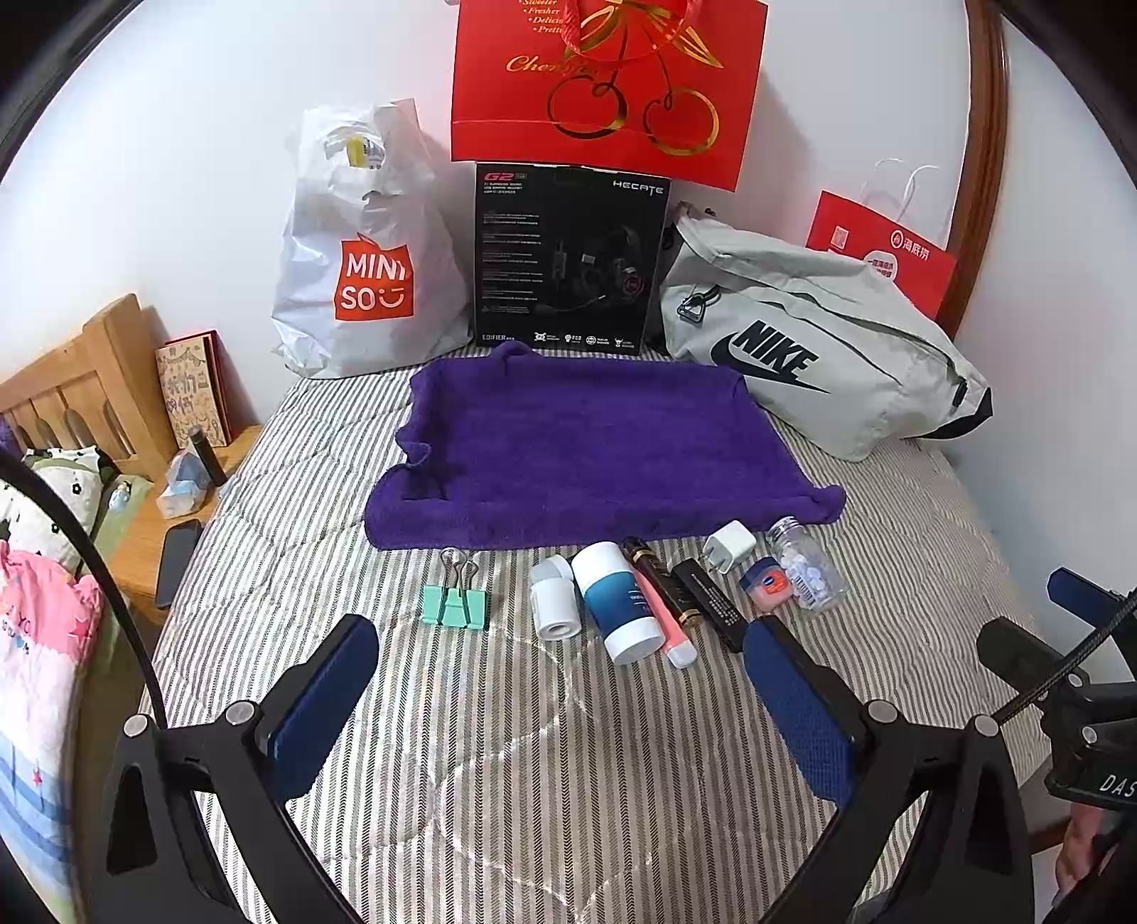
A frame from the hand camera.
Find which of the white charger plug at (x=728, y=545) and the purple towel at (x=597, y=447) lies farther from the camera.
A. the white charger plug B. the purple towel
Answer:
B
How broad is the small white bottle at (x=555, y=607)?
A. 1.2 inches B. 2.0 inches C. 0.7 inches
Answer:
A
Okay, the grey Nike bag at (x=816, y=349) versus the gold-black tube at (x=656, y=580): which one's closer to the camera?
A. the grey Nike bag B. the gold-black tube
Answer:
B
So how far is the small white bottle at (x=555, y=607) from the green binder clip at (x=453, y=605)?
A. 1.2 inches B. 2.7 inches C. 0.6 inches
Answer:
B
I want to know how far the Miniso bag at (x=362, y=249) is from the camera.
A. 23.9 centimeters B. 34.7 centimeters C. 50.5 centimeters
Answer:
B
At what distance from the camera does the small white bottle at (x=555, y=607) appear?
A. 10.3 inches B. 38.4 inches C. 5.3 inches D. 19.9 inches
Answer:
A
